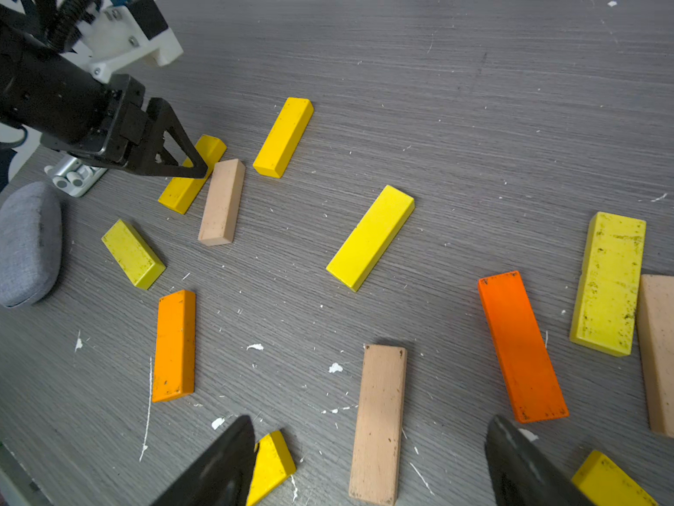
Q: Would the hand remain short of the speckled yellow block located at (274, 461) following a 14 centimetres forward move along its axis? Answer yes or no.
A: No
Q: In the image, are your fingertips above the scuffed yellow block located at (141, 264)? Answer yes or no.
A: No
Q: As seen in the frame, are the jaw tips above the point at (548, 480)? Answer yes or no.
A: Yes
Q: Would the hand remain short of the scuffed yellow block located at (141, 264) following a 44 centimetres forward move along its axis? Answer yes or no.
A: No
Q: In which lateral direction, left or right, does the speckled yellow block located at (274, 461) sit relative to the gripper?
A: Left
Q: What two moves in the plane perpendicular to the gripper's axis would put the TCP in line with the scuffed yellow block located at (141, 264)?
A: 24.8 centimetres to the left, 4.9 centimetres down
